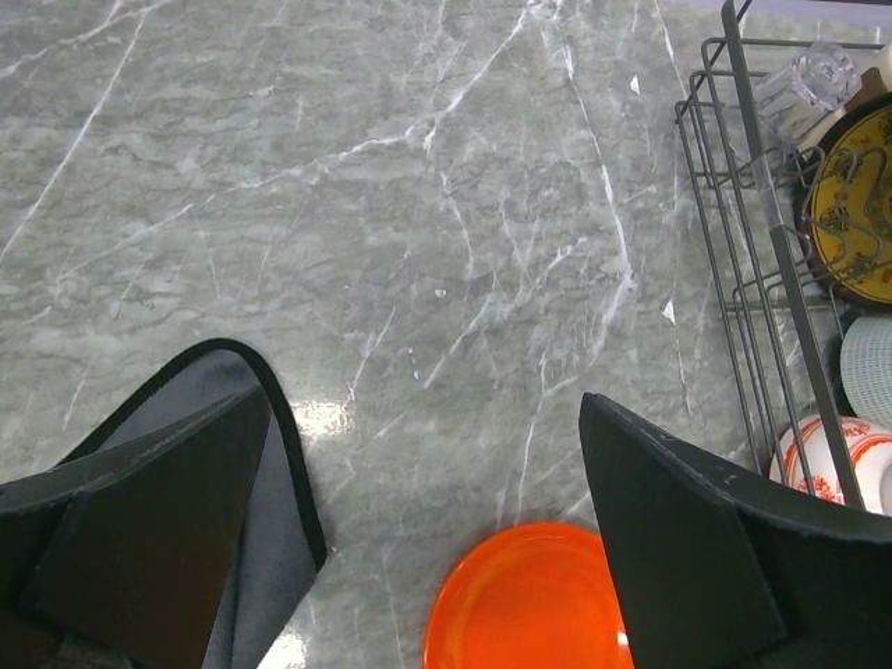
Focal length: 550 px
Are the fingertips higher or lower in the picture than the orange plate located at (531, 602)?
higher
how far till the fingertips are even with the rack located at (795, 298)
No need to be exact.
about 0.13 meters
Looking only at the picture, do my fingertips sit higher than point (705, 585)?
yes
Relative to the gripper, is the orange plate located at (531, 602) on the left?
no
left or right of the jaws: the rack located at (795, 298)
right
